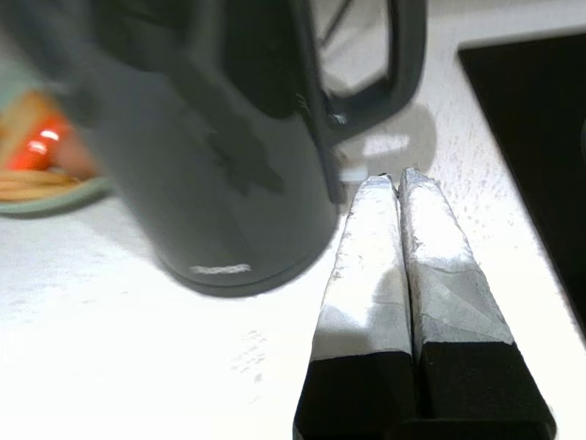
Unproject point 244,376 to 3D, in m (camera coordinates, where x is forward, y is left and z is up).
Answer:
(0.292, 0.028, -0.093)

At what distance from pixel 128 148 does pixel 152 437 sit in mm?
162

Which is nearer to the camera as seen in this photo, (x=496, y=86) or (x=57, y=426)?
(x=57, y=426)

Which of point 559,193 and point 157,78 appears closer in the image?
point 157,78

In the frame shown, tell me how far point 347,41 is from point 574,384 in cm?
36.0

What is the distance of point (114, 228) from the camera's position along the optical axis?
372 mm

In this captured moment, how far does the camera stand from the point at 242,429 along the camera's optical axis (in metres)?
0.275

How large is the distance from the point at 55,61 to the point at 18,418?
0.704ft

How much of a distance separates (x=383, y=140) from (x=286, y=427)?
23.0 cm

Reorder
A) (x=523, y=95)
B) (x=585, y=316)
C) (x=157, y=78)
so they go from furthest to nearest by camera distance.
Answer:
(x=523, y=95) → (x=585, y=316) → (x=157, y=78)

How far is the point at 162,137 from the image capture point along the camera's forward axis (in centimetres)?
21.8

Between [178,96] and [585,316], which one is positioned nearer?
[178,96]

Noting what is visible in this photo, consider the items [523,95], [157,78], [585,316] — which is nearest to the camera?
[157,78]

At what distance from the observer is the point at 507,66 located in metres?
0.416

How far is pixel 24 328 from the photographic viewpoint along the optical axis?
0.333 m

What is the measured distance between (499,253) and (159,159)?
0.734 feet

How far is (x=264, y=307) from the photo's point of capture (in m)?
0.317

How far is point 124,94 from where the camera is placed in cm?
20.0

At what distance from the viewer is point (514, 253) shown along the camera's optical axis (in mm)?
312

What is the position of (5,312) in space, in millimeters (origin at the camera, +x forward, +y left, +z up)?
(342, 188, -61)

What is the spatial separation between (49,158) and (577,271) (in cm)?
39.5

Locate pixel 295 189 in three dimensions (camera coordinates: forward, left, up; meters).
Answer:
(0.271, -0.002, 0.017)

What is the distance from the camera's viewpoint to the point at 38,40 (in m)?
0.188
